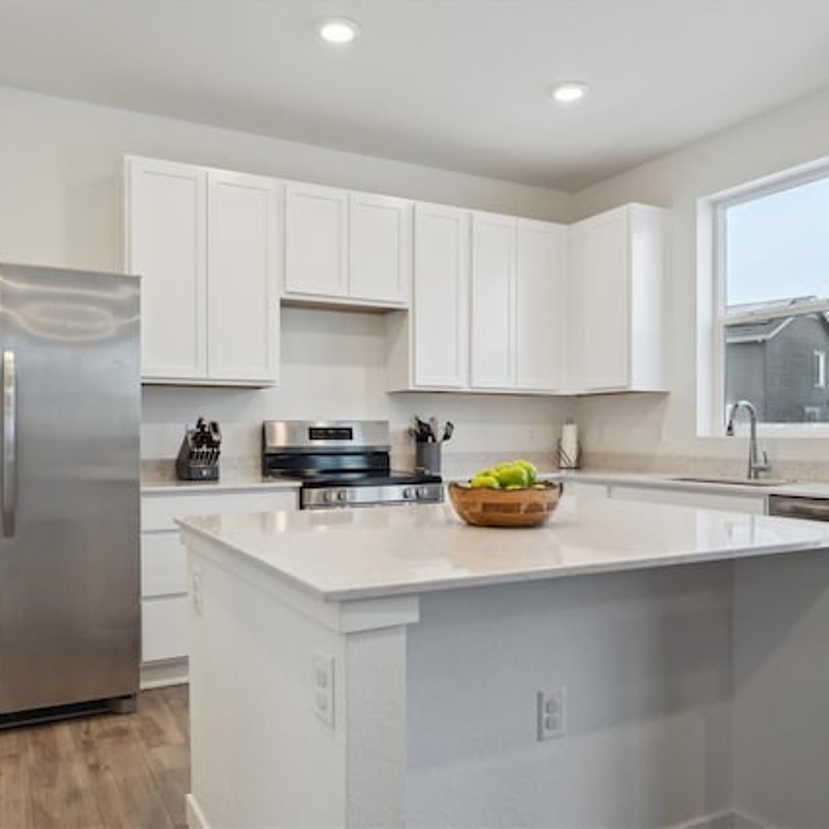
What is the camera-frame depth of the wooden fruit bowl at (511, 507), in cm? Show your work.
Edge pixels: (448, 498), (560, 498)
Actual size across the line of sight: about 27.4 cm
Apparent size = 560 - 448 = 112 px
Focal length: about 770 px
Depth = focal length * actual size / apparent size = 770 * 27.4 / 112 = 188.4 cm
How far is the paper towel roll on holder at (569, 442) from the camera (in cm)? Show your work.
Edge pixels: (569, 420), (569, 470)
Actual size across the line of sight: about 31.5 cm
Apparent size = 470 - 420 = 50 px
Depth = focal length * actual size / apparent size = 770 * 31.5 / 50 = 485.1 cm
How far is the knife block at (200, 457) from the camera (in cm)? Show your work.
Edge pixels: (175, 459), (219, 459)
Actual size across the line of sight: about 21.3 cm
Apparent size = 219 - 175 = 44 px
Depth = focal length * actual size / apparent size = 770 * 21.3 / 44 = 372.8 cm
